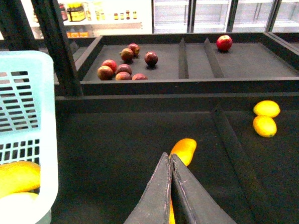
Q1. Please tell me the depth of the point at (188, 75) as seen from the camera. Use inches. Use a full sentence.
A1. In this image, the depth of the point at (188, 75) is roughly 39.8 inches.

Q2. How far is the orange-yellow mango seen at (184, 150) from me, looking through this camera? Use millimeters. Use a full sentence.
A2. Looking through the camera, the orange-yellow mango seen at (184, 150) is about 585 millimeters away.

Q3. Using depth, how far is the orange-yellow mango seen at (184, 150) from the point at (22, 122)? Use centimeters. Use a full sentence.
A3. Between the orange-yellow mango seen at (184, 150) and the point at (22, 122), the distance is 41.7 centimeters.

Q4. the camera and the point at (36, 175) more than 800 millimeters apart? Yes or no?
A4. No.

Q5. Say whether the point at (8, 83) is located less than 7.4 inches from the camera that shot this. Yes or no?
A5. No.

